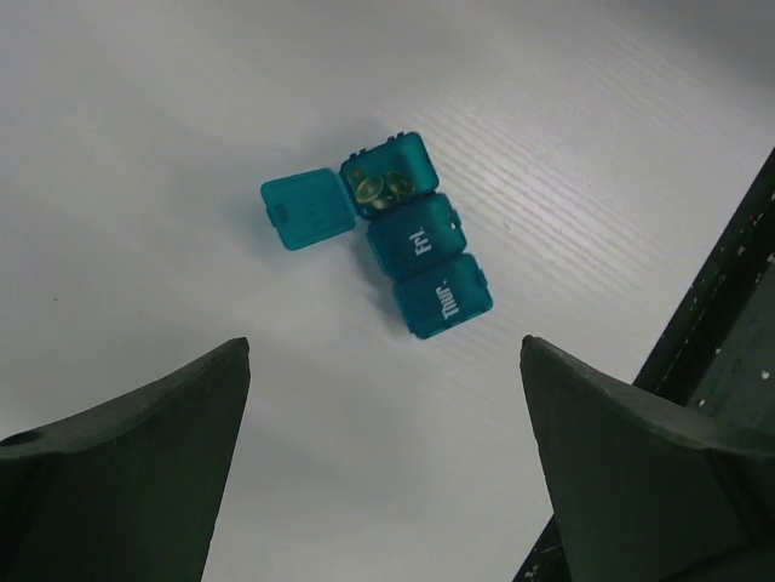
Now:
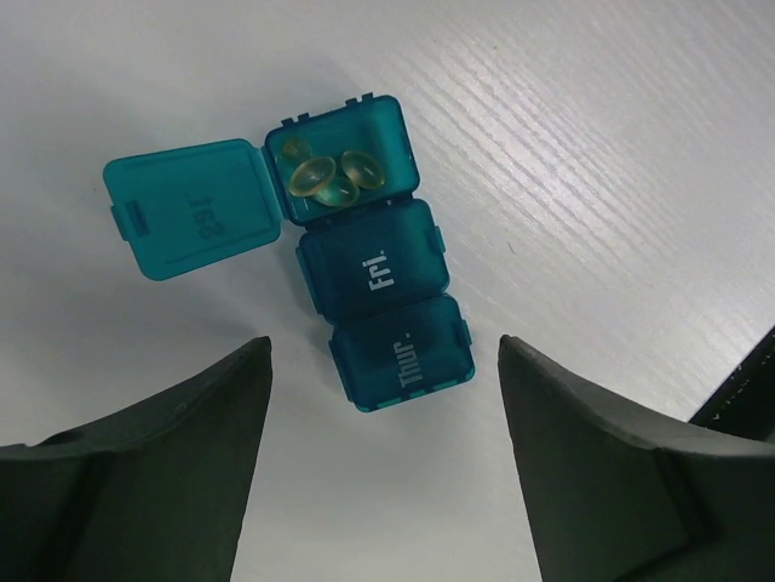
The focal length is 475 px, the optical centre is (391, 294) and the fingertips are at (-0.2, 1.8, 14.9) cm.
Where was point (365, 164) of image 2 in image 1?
[401, 179]
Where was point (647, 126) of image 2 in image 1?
[584, 133]
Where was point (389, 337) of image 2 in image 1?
[432, 285]
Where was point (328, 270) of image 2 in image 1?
[388, 245]
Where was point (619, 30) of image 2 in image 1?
[553, 75]
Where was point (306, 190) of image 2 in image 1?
[367, 198]
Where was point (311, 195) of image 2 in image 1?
[370, 202]
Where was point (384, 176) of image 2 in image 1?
[414, 184]
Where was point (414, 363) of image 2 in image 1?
[452, 300]
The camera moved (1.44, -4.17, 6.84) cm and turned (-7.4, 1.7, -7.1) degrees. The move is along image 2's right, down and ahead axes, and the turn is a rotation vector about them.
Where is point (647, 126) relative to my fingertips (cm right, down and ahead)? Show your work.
Match in image 1: (584, 133)
Lens distortion: small
Without the rotation = (584, 133) rotated by (7.4, -1.7, 7.1) degrees = (600, 90)
Shift in x = 600 − 647 = -47 px
Pixels from centre = 600 − 391 = 209 px
Depth = (focal length × move right − pixels from centre × move ahead) / shift = (475 × 1.44 − 209 × 6.84) / (-47) = (684 − 1429.56) / (-47) = -745.56 / (-47) = 15.9 cm
Right of the camera ≈ 8.7 cm
Down from the camera ≈ -5.7 cm
From the fingertips = (right, down, depth) − fingertips = (8.7, -5.7, 15.9) − (-0.2, 1.8, 14.9) = (8.9, -7.5, 1.0) cm
Between the fingers? no
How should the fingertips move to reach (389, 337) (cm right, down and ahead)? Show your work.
Match in image 1: (432, 285)
Lens distortion: small
Without the rotation = (432, 285) rotated by (7.4, -1.7, 7.1) degrees = (423, 228)
Shift in y = 228 − 337 = -109 px
Pixels from centre = 228 − 294 = -66 px
Depth = (focal length × move down − pixels from centre × move ahead) / shift = (475 × (-4.17) − (-66) × 6.84) / (-109) = (-1980.75 − (-451.44)) / (-109) = -1529.31 / (-109) = 14.0 cm
Right of the camera = (x − centre x) × depth / focal length = (389 − 391) × 14.0 / 475 = -0.1 cm
Down from the camera = (y − centre y) × depth / focal length = (337 − 294) × 14.0 / 475 = 1.3 cm
From the fingertips = (right, down, depth) − fingertips = (-0.1, 1.3, 14.0) − (-0.2, 1.8, 14.9) = (0.1, -0.5, -0.9) cm
Between the fingers? maybe
